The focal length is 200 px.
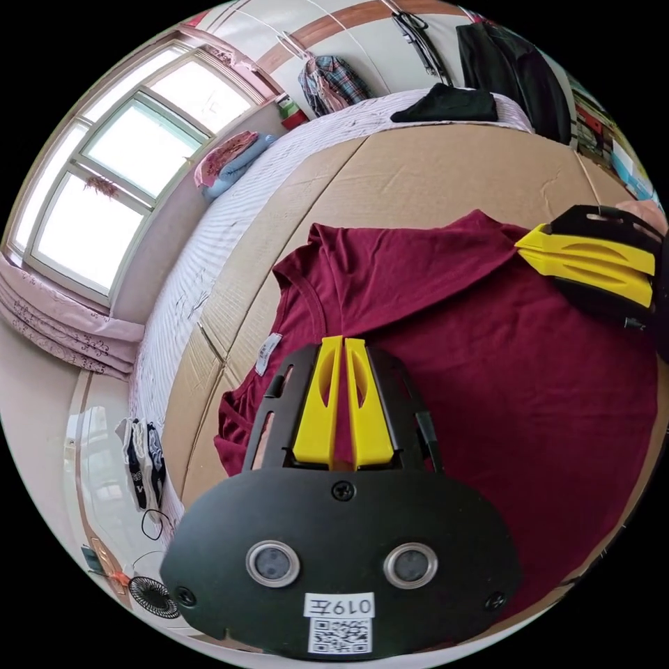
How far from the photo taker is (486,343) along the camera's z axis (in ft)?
0.723

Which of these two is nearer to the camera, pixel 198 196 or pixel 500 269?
pixel 500 269

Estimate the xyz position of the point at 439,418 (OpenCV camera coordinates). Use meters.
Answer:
(0.133, 0.103, 0.227)

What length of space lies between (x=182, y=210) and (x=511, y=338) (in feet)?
11.287

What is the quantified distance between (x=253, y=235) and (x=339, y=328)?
2.081ft

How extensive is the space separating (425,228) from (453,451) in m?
0.379

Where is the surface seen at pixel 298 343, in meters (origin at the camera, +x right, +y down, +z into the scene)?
(-0.080, 0.007, 0.390)

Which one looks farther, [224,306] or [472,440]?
[224,306]

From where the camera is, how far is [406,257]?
30.1 cm

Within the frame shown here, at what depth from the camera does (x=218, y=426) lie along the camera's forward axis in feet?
1.466

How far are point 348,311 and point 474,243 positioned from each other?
9.32 inches

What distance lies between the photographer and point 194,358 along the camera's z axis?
0.671m

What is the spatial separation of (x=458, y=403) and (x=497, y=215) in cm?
34.6

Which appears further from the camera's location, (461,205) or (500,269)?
(461,205)

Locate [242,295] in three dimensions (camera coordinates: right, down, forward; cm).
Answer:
(-30.7, -14.1, 58.1)

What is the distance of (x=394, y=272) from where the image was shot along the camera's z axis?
31.2cm

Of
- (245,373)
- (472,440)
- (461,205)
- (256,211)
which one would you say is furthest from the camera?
(256,211)

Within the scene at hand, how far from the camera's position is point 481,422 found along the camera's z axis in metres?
0.199

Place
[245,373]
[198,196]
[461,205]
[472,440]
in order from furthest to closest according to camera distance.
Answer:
[198,196], [245,373], [461,205], [472,440]

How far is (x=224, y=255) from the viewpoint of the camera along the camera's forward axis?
92.4 cm

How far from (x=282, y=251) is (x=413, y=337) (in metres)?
0.458

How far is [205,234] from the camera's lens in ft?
4.634

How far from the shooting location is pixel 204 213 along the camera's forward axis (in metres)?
2.023
